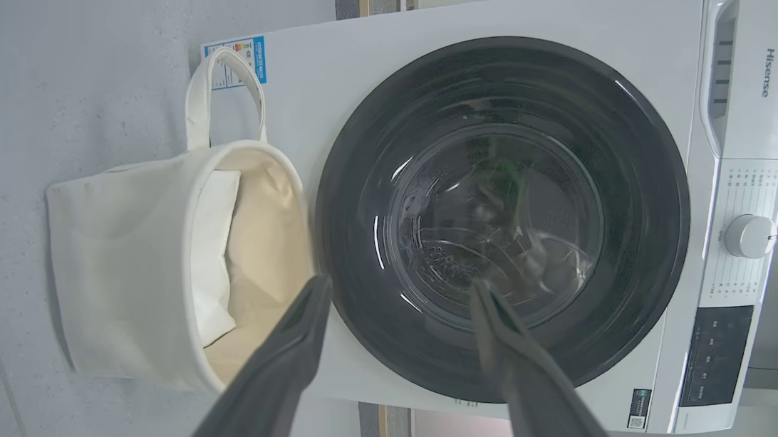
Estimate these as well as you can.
From the image, the width of the round white knob is estimated at 5.5 centimetres.
The range from the camera to the round white knob is 41.3 centimetres.
